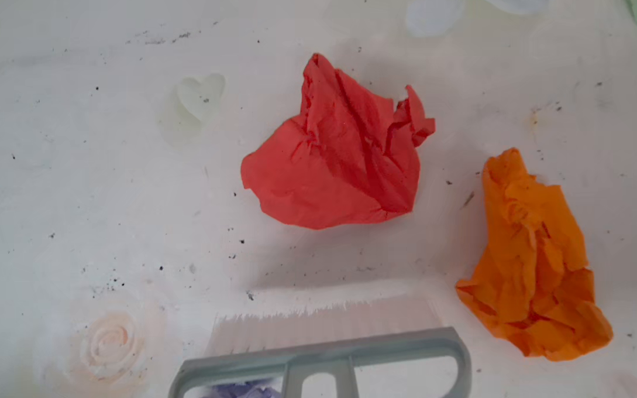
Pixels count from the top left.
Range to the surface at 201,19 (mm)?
290 mm.
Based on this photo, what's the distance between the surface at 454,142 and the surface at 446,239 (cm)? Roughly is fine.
6 cm.
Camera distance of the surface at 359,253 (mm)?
221 mm.
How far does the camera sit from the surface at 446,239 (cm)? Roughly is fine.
22 cm.
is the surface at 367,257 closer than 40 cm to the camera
Yes.
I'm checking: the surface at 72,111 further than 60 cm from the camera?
No.
